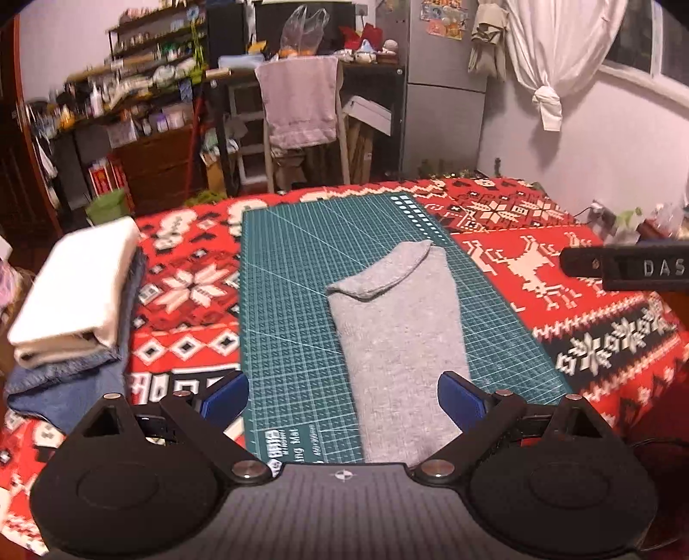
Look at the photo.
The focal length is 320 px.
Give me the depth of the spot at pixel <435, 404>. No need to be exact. Approximately 220 millimeters.
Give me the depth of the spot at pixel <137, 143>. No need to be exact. Approximately 1326 millimeters.
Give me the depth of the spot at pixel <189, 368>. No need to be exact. Approximately 280 millimeters.
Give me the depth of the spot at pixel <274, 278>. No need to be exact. Approximately 377 millimeters.
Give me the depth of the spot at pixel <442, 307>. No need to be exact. Approximately 287 millimeters.
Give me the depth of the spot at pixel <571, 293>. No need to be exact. Approximately 356 millimeters.
